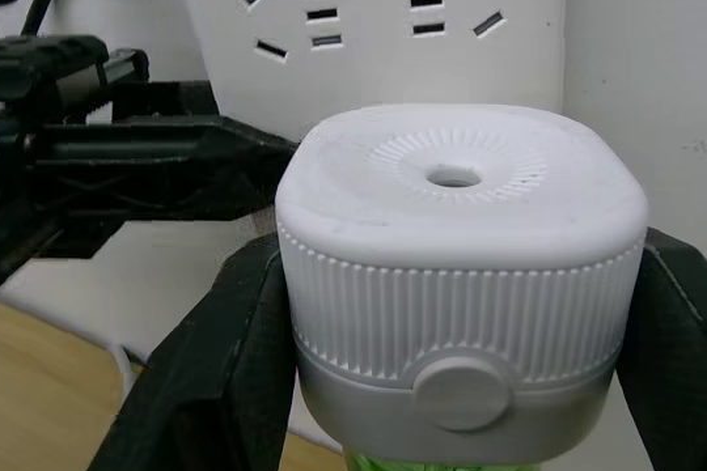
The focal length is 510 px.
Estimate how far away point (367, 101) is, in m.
0.121
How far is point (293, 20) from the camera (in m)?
0.114
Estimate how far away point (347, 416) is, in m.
0.076
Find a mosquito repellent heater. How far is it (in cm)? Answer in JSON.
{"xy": [456, 263], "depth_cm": 6.4}
